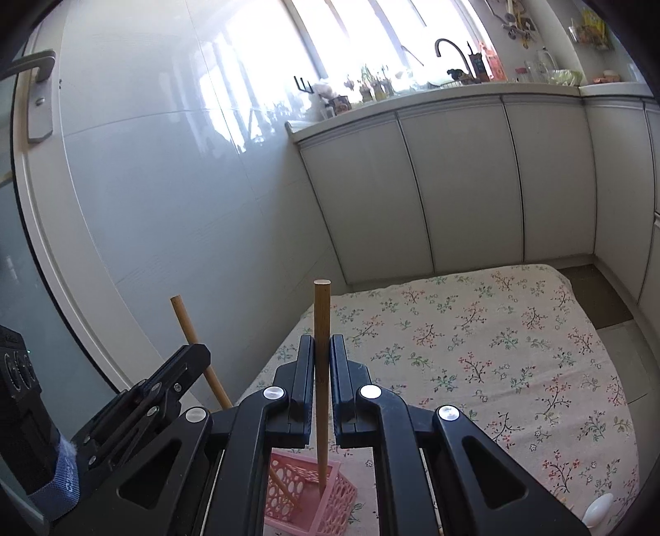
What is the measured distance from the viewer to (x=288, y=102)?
0.879m

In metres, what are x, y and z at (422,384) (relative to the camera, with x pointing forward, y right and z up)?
(0.324, 0.145, -0.153)

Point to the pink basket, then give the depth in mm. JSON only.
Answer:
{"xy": [330, 495], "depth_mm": 149}

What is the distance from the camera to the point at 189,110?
463mm

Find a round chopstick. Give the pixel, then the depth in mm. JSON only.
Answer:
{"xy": [322, 330], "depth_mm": 114}

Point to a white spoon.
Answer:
(596, 509)

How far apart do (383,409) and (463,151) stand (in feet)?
2.997

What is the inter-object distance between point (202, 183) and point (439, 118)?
0.763 meters

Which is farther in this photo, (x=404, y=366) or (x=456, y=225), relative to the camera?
(x=456, y=225)

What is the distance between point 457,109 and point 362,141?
372 mm

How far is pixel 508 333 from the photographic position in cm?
32.2

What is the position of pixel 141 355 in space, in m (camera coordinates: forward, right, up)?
(0.253, -0.231, -0.099)

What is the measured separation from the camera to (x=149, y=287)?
0.389 metres

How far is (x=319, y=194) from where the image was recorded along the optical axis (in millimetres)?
986

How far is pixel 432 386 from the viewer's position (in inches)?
12.33

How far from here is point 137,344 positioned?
9.88 inches

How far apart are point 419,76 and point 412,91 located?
0.111 metres

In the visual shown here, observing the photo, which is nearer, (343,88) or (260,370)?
(260,370)

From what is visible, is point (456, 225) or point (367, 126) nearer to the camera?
point (367, 126)

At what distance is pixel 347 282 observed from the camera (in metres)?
1.160
